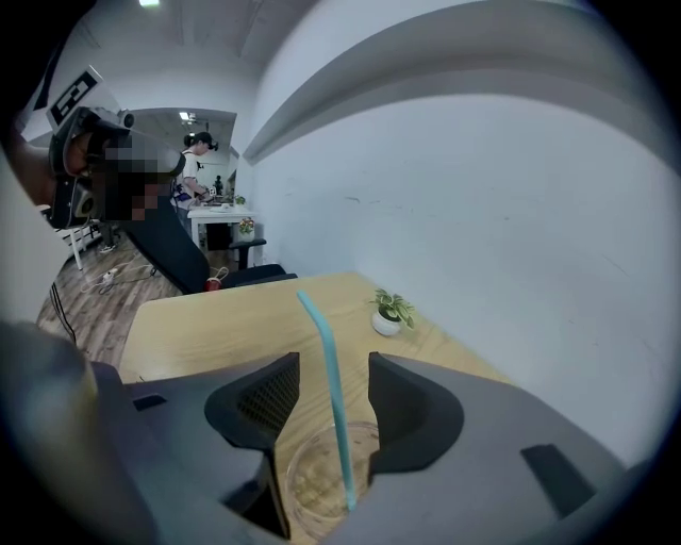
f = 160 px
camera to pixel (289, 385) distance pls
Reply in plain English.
Seen from the camera, pixel (289, 385) lies at a depth of 89 mm.

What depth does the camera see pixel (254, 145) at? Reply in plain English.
In camera coordinates, pixel (254, 145) has a depth of 1320 mm.

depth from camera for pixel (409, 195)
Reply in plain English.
The range from the camera to pixel (409, 195) is 391 mm.

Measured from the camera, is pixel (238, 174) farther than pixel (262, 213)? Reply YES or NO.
YES

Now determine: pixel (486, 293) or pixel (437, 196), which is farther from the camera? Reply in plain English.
As for pixel (486, 293) and pixel (437, 196), the farther away is pixel (437, 196).

